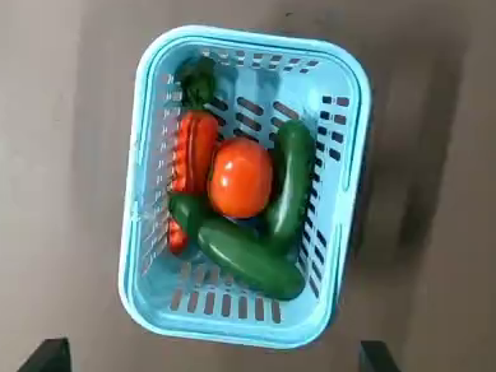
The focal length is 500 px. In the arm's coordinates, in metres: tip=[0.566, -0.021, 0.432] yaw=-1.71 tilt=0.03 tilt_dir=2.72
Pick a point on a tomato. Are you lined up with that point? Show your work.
Tomato: at (240, 178)
Going straight down, the gripper lands at: (240, 178)
Gap right in the picture ≈ 0.000 m
Gap up in the picture ≈ -0.001 m
Picture right, in the arm's axes = (cos(yaw), sin(yaw)) = (cos(-1.71), sin(-1.71)) = (-0.139, -0.990)
Picture up, in the arm's axes = (-sin(yaw), cos(yaw)) = (0.990, -0.139)
Move = gap right × picture right + gap up × picture up = 0.000 × (-0.139, -0.990) + (-0.001) × (0.990, -0.139) = (-0.001, 0.000) m
New position = tip + move = (0.566, -0.021) + (-0.001, 0.000) = (0.565, -0.021) m
Distance to move = √((-0.001)² + 0.000²) = 0.001 m
Lined up (within 0.02 m)? 0.001 < 0.02, so yes
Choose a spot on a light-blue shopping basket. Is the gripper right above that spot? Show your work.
Light-blue shopping basket: at (341, 246)
Going straight down, the gripper lands at: (240, 178)
Gap right in the picture ≈ 0.090 m
Gap up in the picture ≈ -0.052 m
Picture right, in the arm's axes = (cos(yaw), sin(yaw)) = (cos(-1.71), sin(-1.71)) = (-0.139, -0.990)
Picture up, in the arm's axes = (-sin(yaw), cos(yaw)) = (0.990, -0.139)
Move = gap right × picture right + gap up × picture up = 0.090 × (-0.139, -0.990) + (-0.052) × (0.990, -0.139) = (-0.064, -0.082) m
New position = tip + move = (0.566, -0.021) + (-0.064, -0.082) = (0.502, -0.103) m
Distance to move = √((-0.064)² + (-0.082)²) = 0.104 m
Lined up (within 0.02 m)? 0.104 ≥ 0.02, so no
